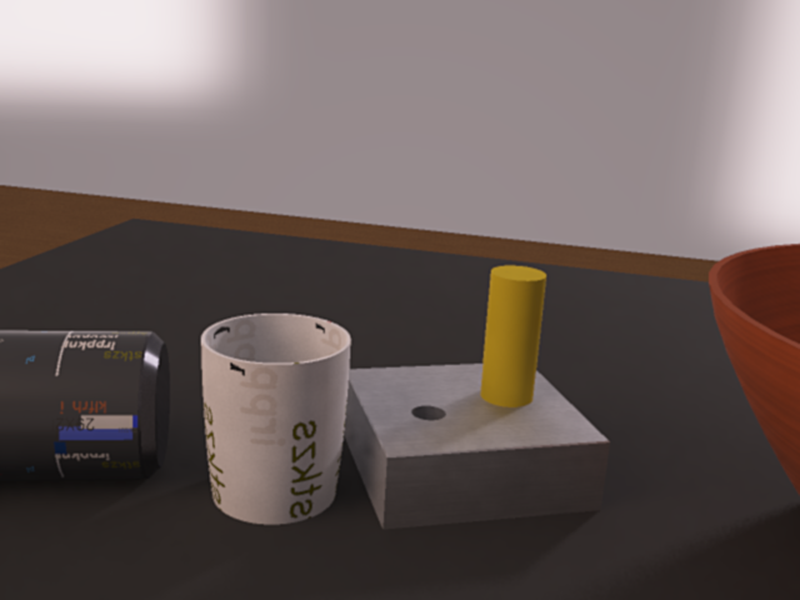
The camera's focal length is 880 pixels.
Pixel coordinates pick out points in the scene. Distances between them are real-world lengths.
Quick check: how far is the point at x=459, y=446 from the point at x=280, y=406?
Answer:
Around 6.3 centimetres
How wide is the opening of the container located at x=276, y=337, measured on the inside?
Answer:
Around 4.8 centimetres
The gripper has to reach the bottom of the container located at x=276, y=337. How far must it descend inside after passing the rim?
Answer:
Around 5.6 centimetres
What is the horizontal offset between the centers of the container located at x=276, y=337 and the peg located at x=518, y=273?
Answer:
Around 9.2 centimetres
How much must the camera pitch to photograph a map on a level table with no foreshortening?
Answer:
Around 73°
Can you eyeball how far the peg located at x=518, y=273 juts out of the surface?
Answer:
Around 5.0 centimetres
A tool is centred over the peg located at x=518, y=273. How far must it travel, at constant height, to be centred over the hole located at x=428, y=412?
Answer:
Around 3.6 centimetres
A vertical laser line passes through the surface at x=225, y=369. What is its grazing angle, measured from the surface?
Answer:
Around 0°
